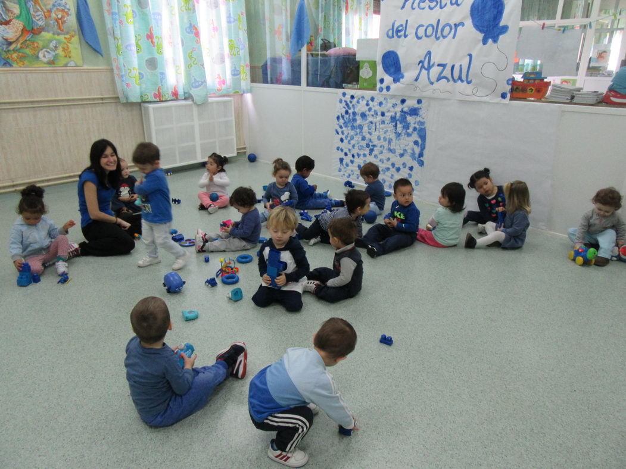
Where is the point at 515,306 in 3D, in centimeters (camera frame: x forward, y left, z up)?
(281, -130, -46)

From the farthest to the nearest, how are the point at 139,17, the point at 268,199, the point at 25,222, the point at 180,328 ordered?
the point at 139,17 > the point at 268,199 > the point at 25,222 > the point at 180,328

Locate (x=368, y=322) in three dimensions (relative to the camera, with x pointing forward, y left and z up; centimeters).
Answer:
(262, -33, -53)

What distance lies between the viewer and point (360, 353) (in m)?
2.33

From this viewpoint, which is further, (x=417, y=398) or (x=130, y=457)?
(x=417, y=398)

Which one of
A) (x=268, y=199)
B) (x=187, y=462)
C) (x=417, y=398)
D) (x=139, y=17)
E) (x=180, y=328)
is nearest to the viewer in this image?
(x=187, y=462)

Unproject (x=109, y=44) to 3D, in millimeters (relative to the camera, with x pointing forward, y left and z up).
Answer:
(5023, 2336, 2182)

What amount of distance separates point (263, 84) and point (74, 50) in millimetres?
2341

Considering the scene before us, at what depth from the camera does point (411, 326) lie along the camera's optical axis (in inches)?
102

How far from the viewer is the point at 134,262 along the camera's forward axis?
337 centimetres

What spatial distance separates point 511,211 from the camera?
144 inches

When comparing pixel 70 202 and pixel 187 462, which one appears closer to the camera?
pixel 187 462

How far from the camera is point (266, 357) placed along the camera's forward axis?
229 centimetres

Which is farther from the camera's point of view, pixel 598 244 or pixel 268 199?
pixel 268 199

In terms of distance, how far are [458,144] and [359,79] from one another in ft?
4.68

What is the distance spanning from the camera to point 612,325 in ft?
8.54

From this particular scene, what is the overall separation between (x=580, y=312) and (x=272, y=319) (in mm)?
1919

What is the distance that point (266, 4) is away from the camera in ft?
18.8

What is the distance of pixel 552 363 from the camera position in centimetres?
228

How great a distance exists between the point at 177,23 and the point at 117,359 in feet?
14.8

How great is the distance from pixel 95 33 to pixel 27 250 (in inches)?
117

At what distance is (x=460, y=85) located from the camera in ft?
13.6

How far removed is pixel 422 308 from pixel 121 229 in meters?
2.39
